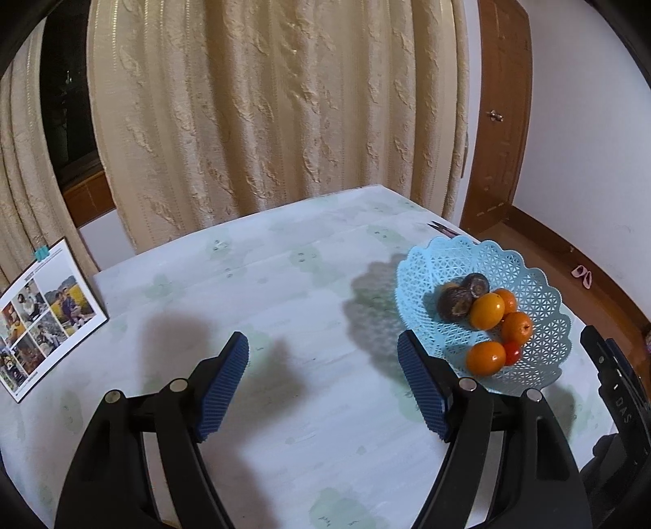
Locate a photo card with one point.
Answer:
(45, 309)

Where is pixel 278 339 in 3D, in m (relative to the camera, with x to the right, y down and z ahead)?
(-0.047, 0.075, 0.254)

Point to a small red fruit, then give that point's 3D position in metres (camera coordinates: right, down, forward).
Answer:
(512,352), at (0.191, 0.085, 0.187)

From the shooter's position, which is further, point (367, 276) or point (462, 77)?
point (462, 77)

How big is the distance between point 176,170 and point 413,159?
73.4cm

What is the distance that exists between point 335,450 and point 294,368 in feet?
0.296

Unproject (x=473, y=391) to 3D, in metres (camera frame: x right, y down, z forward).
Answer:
(0.049, 0.040, 0.064)

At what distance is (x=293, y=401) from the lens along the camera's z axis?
20.1 cm

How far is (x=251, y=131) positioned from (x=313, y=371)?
49.8cm

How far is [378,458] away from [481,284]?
8.74 inches

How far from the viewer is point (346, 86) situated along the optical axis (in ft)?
1.975

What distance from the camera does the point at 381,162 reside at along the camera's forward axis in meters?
0.770

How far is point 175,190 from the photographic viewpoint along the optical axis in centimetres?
51.3

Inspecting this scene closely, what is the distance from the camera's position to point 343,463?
15.4 centimetres

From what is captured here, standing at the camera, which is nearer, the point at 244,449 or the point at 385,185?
the point at 244,449

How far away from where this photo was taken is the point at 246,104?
430mm

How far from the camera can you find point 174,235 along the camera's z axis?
59.5cm

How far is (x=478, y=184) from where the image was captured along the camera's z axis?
1355mm

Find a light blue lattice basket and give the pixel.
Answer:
(540, 293)

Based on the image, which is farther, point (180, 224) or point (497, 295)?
point (180, 224)
